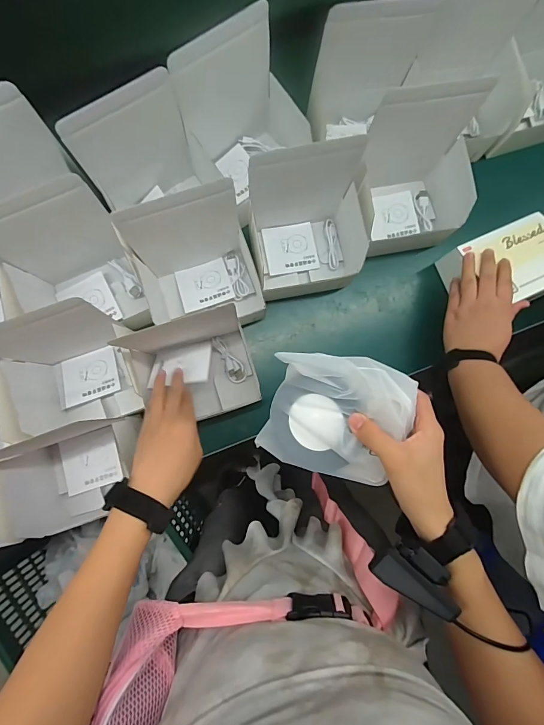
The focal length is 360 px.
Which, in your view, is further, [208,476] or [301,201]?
[208,476]

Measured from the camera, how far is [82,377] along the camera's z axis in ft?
1.826

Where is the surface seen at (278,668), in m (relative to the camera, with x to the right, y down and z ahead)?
(0.005, 0.232, 0.276)

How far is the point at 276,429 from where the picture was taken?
1.321 ft

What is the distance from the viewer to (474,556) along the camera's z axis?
0.321 metres

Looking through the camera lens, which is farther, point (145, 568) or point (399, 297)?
point (145, 568)

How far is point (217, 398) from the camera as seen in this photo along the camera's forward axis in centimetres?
56.7

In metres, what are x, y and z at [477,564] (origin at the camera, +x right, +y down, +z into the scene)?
(0.179, 0.176, 0.319)

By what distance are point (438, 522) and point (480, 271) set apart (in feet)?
1.228

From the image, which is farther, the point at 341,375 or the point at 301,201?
the point at 301,201

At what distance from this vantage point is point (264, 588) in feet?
1.244

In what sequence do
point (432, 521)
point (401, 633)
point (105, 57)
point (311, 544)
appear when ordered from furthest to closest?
point (105, 57), point (311, 544), point (401, 633), point (432, 521)

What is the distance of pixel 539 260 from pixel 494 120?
0.239m

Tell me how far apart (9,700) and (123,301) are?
0.454 m

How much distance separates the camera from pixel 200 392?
22.33 inches

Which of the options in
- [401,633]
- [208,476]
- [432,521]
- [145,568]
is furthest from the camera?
[208,476]

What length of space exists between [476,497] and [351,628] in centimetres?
30.5

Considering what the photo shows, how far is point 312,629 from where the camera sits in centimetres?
30.6

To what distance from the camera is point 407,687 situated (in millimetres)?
264

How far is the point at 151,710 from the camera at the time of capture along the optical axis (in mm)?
336

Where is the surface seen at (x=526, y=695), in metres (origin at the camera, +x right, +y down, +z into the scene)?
(0.204, 0.267, 0.293)

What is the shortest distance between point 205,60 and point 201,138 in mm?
99

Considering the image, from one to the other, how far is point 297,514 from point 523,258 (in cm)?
49.2
